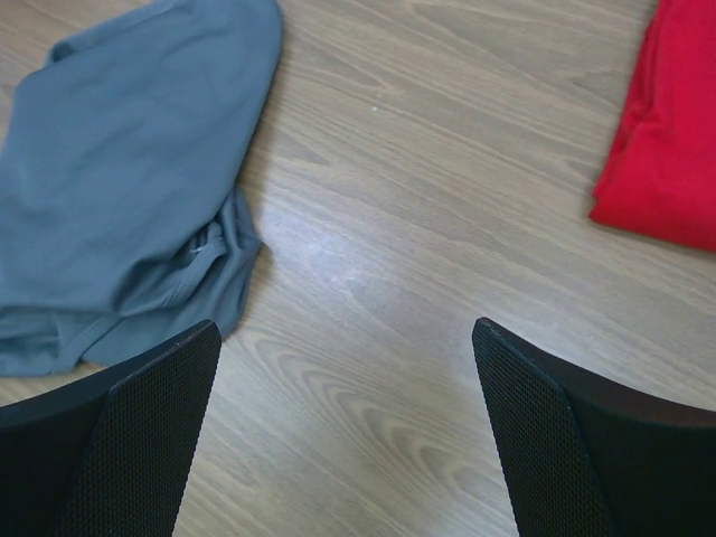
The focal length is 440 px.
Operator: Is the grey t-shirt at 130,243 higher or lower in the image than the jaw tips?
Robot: In the image, the grey t-shirt at 130,243 appears higher than the jaw tips.
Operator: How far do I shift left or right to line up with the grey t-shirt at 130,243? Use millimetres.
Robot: Roughly 141 millimetres left.
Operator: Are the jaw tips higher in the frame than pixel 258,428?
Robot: Yes.
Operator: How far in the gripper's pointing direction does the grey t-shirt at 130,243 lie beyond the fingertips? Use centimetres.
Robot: The grey t-shirt at 130,243 is 11.4 centimetres ahead.
